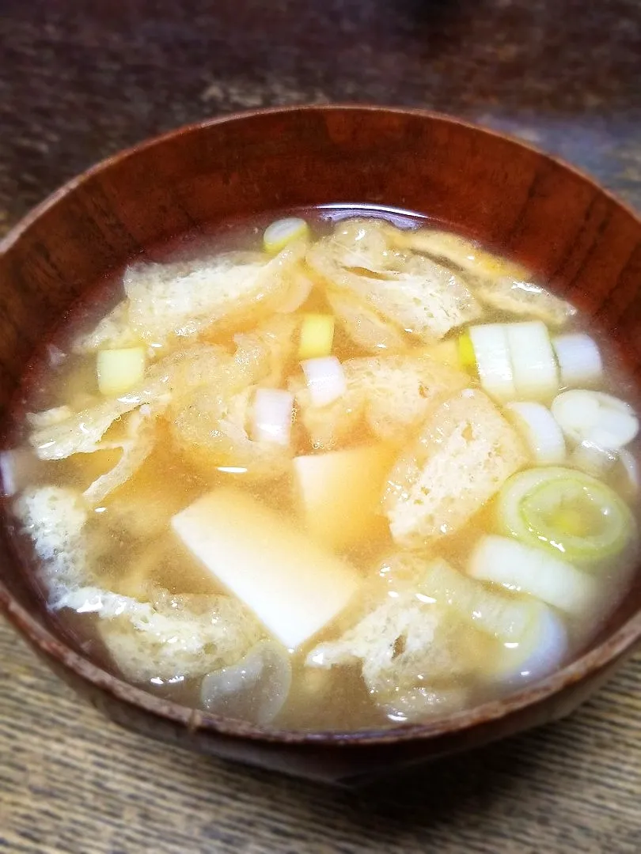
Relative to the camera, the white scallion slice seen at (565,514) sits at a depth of 187 mm.
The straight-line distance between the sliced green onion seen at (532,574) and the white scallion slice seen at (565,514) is 12 mm.
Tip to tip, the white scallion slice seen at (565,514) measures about 22 mm.
